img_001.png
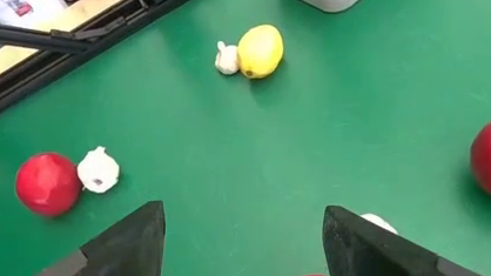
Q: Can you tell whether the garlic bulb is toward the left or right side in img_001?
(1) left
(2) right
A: (1) left
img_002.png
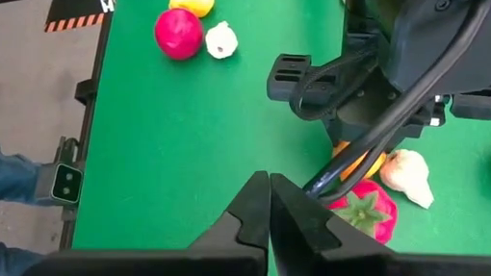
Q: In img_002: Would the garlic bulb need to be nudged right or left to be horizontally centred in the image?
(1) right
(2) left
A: (2) left
